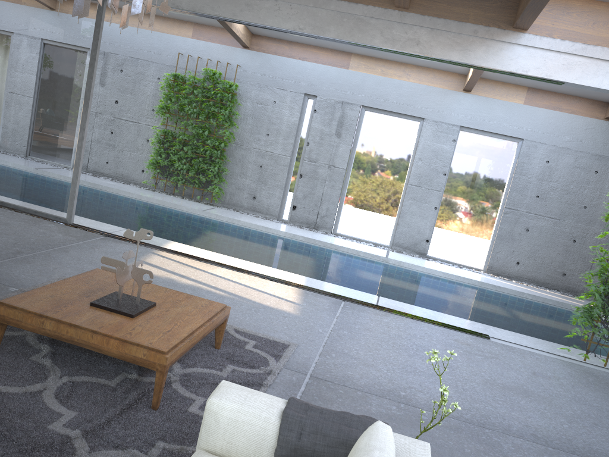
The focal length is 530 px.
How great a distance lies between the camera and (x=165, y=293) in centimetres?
380

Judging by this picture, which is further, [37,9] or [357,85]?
[357,85]

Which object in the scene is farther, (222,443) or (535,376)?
(535,376)

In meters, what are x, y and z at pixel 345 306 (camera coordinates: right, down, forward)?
(0.44, 0.84, 5.68)

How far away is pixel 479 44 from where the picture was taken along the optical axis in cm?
528

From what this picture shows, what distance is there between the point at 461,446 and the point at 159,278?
3.21 m

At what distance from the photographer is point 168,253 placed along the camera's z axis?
6284 mm

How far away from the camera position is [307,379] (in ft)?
12.3

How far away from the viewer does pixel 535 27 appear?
16.9ft

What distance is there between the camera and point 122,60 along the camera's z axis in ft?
34.6

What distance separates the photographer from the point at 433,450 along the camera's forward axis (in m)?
3.17

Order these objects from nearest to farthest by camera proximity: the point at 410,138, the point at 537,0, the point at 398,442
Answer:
the point at 398,442
the point at 537,0
the point at 410,138

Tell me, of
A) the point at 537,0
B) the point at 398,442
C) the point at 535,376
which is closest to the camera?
the point at 398,442

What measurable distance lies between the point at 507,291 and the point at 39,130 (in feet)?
24.0

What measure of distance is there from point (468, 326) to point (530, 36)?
313cm

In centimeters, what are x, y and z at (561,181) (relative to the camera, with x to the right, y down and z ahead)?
(451, -82, 925)

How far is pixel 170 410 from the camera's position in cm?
294

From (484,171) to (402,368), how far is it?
243 inches

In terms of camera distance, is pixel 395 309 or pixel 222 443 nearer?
pixel 222 443

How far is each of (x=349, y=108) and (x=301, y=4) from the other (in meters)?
4.34

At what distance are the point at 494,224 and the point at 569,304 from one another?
6.20ft

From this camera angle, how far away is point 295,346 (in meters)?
4.27

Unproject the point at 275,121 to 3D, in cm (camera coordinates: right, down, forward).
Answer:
(-55, -204, 1009)
